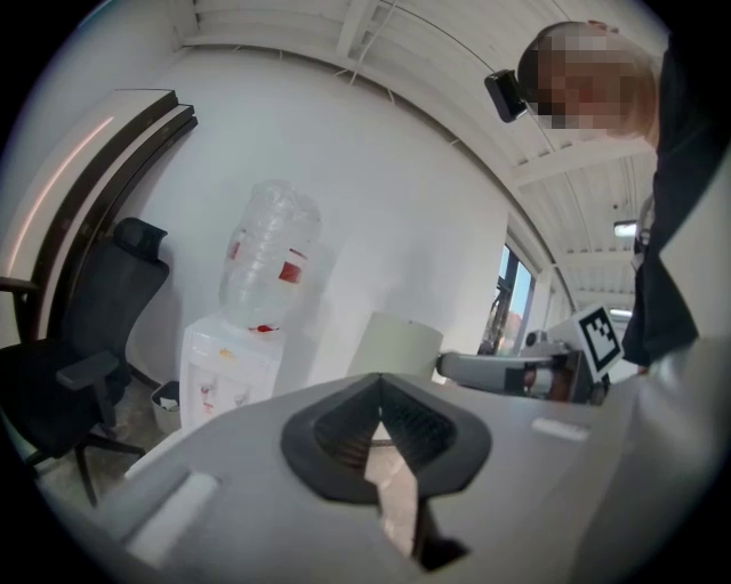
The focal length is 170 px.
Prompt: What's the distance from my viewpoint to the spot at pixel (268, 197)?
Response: 42.8 cm, roughly.

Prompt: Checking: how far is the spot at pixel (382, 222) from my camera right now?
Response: Around 98.3 cm.

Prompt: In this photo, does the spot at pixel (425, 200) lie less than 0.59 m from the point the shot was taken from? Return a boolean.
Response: false

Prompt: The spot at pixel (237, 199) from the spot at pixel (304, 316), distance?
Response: ~71.9 cm

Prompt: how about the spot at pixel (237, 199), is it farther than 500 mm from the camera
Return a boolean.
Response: true

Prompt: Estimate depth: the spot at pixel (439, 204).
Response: I'd estimate 113.1 cm.

